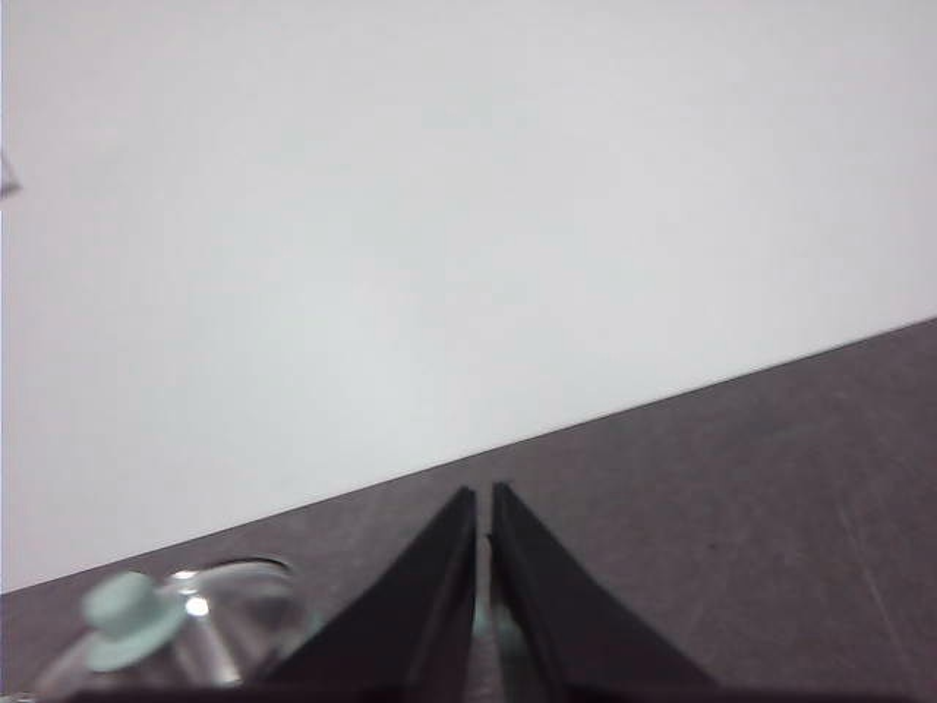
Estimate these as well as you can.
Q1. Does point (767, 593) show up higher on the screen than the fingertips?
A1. no

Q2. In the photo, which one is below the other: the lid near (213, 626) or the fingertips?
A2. the lid near (213, 626)

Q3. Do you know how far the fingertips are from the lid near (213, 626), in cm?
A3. 30.7 centimetres

